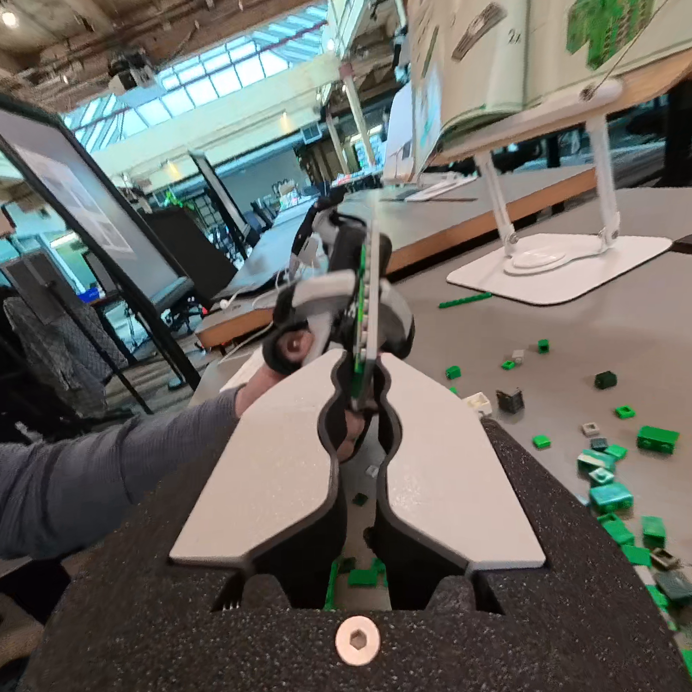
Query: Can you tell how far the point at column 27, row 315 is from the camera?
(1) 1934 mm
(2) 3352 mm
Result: (1)
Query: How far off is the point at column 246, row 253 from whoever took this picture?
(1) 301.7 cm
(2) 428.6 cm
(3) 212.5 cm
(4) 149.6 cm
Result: (4)
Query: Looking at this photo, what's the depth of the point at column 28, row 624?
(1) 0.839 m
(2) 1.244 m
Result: (2)
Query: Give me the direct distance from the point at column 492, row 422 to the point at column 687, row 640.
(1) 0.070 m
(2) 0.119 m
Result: (2)
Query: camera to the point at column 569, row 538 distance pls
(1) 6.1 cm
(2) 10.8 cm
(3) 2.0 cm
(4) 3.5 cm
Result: (1)
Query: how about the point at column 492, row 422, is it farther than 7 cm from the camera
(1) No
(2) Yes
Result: (2)
